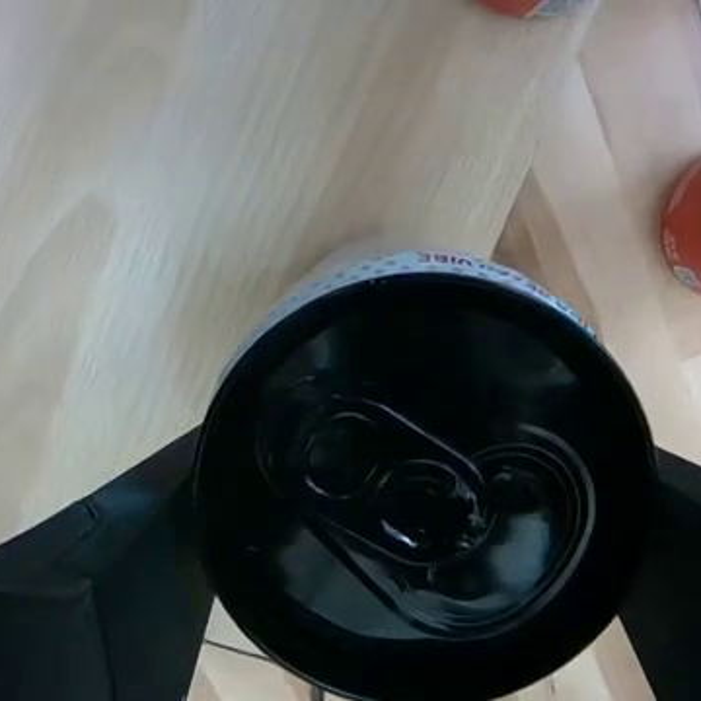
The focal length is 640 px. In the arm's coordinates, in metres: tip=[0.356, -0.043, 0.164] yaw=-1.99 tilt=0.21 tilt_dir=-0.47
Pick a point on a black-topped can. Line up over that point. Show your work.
Black-topped can: at (425, 470)
Going straight down, the gripper lands at: (419, 454)
Offset right in the picture ≈ -0.003 m
Offset up in the picture ≈ 0.007 m (measured in the arm's xy plane; from this camera angle, the point appears below the landing spot)
Picture right, in the arm's axes = (cos(yaw), sin(yaw)) = (cos(-1.99), sin(-1.99)) = (-0.407, -0.913)
Picture up, in the arm's axes = (-sin(yaw), cos(yaw)) = (0.913, -0.407)
Move = offset right * picture right + offset up * picture up = -0.003 * (-0.407, -0.913) + 0.007 * (0.913, -0.407) = (0.008, 0.000) m
Goal = tip + move = (0.356, -0.043) + (0.008, 0.000) = (0.364, -0.043) m
Length of the move = sqrt(0.008^2 + 0.000^2) = 0.008 m
Lined up already (within 0.02 m)? 0.008 < 0.02, so yes
